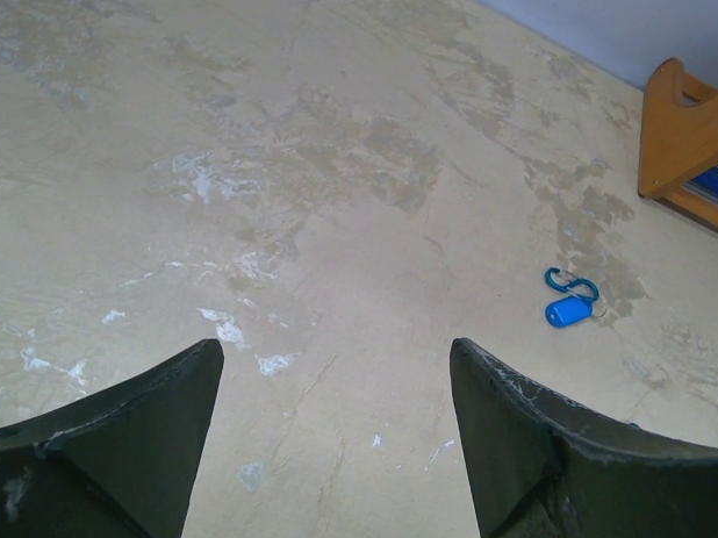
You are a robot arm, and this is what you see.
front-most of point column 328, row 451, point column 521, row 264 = point column 328, row 451
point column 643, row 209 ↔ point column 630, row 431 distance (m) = 0.467
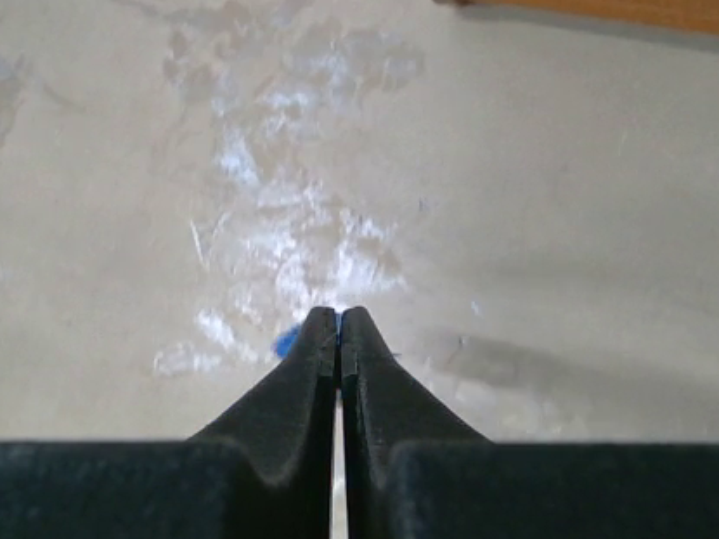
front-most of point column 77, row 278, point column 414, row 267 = point column 414, row 267
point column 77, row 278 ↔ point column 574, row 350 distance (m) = 0.221
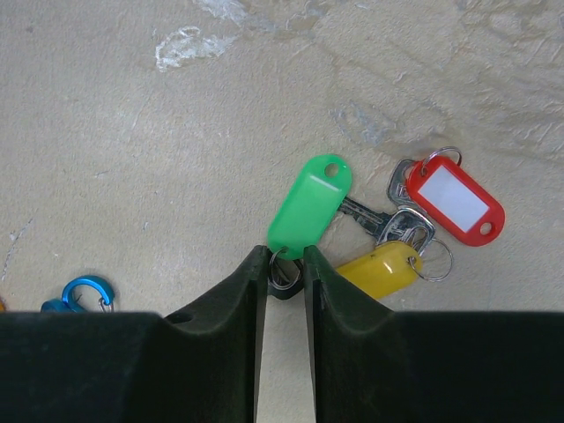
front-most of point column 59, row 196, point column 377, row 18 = point column 377, row 18
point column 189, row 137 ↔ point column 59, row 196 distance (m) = 0.066
